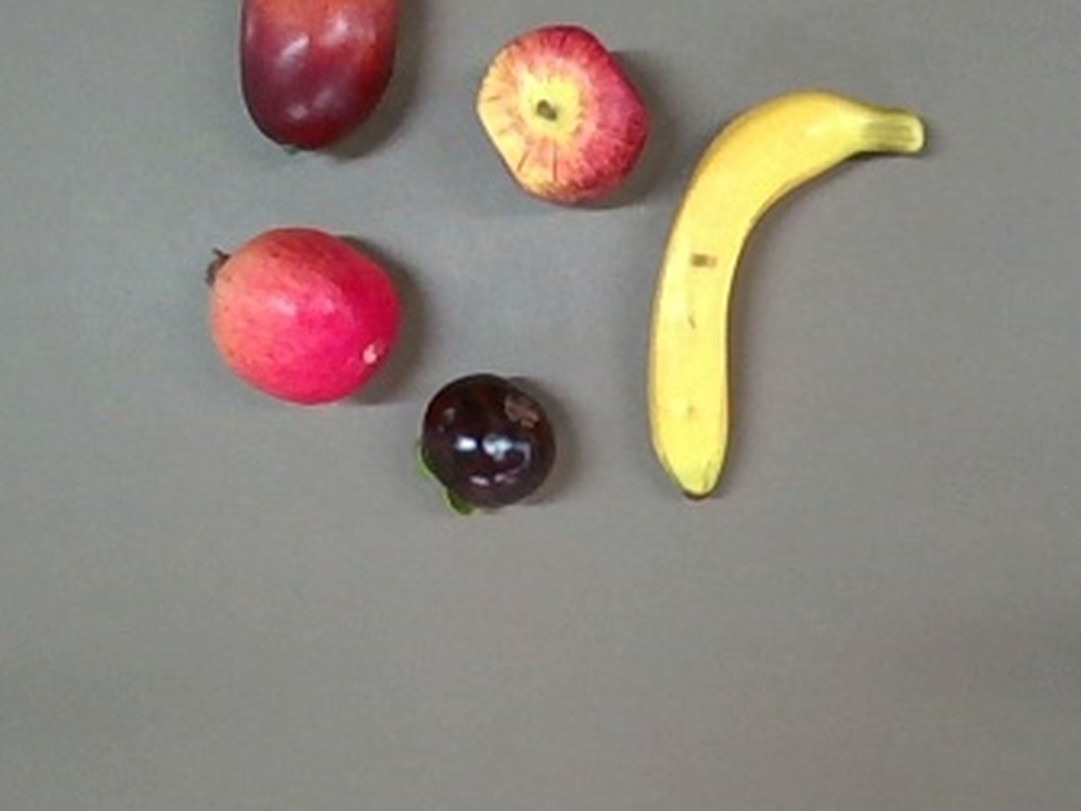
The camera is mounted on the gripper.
To correct an aim that landed on the apple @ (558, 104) when the banana was the target, which way in the image should it move, right or left? Format: JSON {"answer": "right"}
If this photo were mirrored horizontally, which would appear on the right, the apple or the banana? Format: JSON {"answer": "the apple"}
